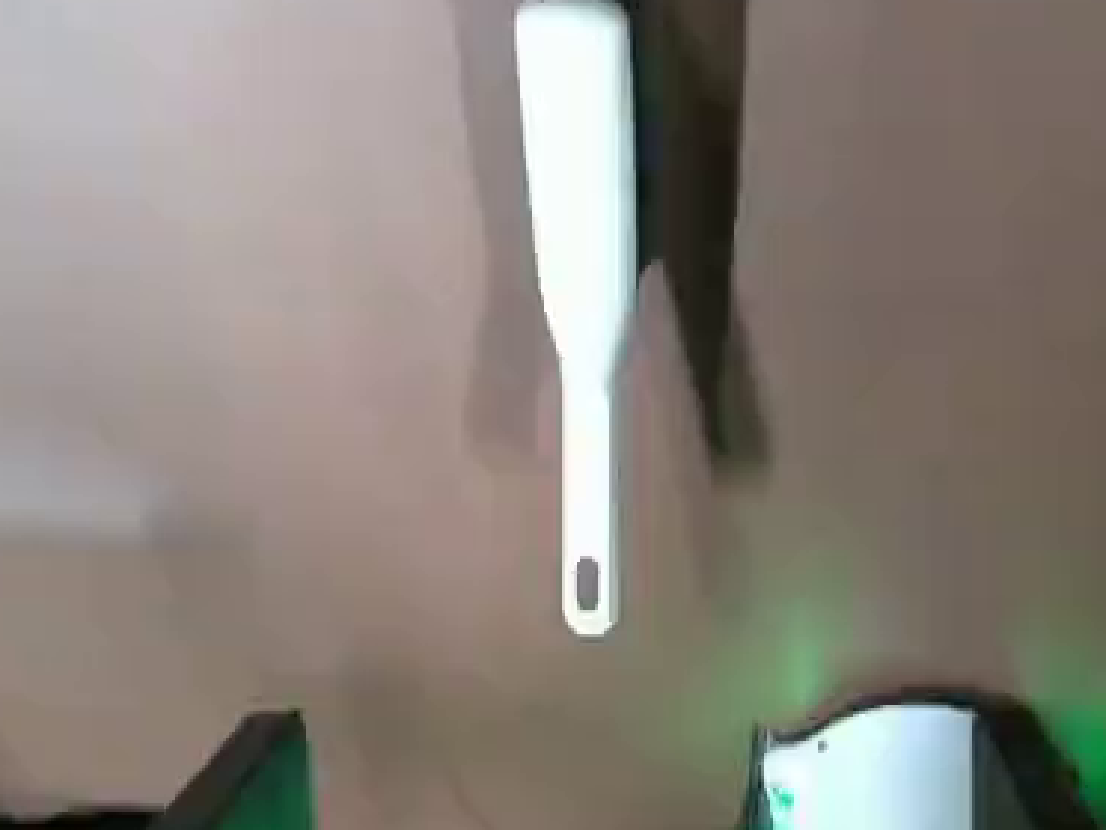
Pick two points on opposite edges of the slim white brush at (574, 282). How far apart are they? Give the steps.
Physical size: about 3.7 cm
Opposite edges: (540, 284), (635, 280)
Size in the image = sqrt((635 - 540)^2 + (284 - 280)^2) = 95 px
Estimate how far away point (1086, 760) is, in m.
0.686
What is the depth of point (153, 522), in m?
0.627
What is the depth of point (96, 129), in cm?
48.8
